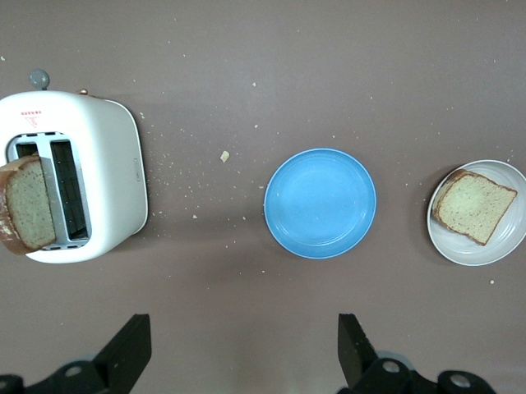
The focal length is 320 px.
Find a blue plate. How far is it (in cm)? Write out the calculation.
Position in the image: (320, 196)
Edges: (264, 203), (376, 203)
Size in the image = 376 − 264 = 112 px
True size ≈ 20.0 cm
Distance from the camera = focal length × true size / size in the image = 320 × 20.0 / 112 = 57.1 cm
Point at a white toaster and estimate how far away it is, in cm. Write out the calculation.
Position in the image: (85, 135)
Edges: (61, 92), (85, 259)
Size in the image = √((85 − 61)² + (259 − 92)²) = 169 px
True size ≈ 21.4 cm
Distance from the camera = focal length × true size / size in the image = 320 × 21.4 / 169 = 40.5 cm
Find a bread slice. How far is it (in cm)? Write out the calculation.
Position in the image: (470, 204)
Edges: (457, 232), (485, 177)
Size in the image = √((485 − 457)² + (232 − 177)²) = 62 px
True size ≈ 10.7 cm
Distance from the camera = focal length × true size / size in the image = 320 × 10.7 / 62 = 55.2 cm
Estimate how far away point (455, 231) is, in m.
0.576
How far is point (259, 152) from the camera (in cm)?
56.4
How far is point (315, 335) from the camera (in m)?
0.633
